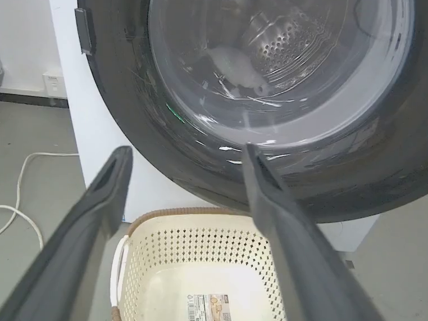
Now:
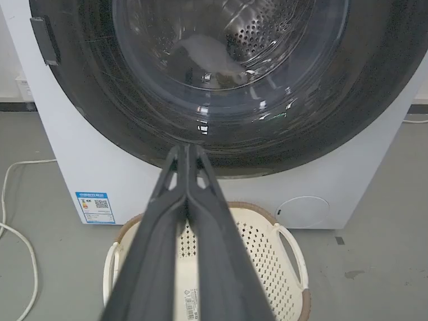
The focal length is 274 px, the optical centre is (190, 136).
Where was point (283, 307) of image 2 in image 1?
out of view
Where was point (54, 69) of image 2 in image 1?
[90, 59]
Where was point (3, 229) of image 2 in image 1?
[15, 214]
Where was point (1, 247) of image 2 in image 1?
[11, 232]
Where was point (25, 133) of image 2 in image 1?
[45, 127]
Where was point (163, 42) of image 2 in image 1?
[192, 47]
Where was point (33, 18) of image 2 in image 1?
[77, 8]
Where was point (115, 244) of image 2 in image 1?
[126, 237]
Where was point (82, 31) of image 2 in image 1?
[119, 29]
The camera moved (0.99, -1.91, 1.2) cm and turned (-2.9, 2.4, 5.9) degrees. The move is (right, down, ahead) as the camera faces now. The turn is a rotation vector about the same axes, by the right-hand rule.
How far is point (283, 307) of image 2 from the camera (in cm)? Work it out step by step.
Same point in image 1: out of view, so can't triangulate
Depth: about 44.5 cm
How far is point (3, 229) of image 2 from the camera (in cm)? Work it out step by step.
Same point in image 1: (15, 214)
Lens distortion: too large to triangulate
Depth: about 66.6 cm
